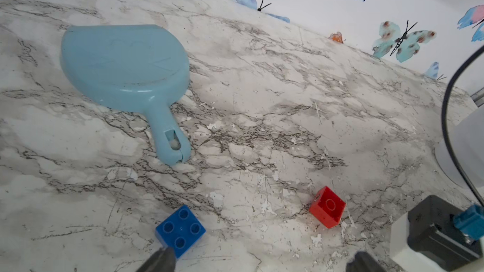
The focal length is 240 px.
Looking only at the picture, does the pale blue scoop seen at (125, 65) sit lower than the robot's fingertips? No.
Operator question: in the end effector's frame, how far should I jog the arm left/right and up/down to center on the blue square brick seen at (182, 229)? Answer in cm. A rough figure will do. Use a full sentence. Aligning the claw with the blue square brick seen at (182, 229) in the gripper's frame takes 7cm left and 8cm down.
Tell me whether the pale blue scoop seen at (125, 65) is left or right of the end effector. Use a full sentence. With the gripper as reference, the pale blue scoop seen at (125, 65) sits to the left.
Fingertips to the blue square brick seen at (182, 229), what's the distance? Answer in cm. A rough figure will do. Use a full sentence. From the fingertips, the distance to the blue square brick seen at (182, 229) comes to 14cm.
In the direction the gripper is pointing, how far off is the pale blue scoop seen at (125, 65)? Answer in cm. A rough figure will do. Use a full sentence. Only counting the approach direction, the pale blue scoop seen at (125, 65) is forward of the fingertip plane by 21cm.
